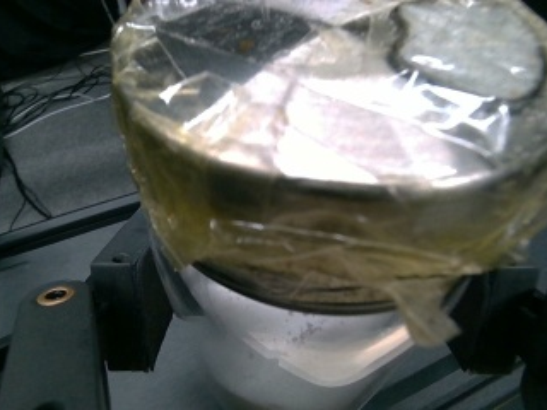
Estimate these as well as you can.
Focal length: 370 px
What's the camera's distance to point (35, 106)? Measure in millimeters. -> Estimated at 1670 mm.
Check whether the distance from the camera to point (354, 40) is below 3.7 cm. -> no
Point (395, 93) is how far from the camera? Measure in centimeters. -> Point (395, 93) sits about 5.9 cm away.
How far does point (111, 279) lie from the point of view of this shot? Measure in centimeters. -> That's 7.2 cm.
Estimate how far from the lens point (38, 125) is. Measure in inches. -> It's about 62.1 in away.
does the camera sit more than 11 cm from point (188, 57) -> no
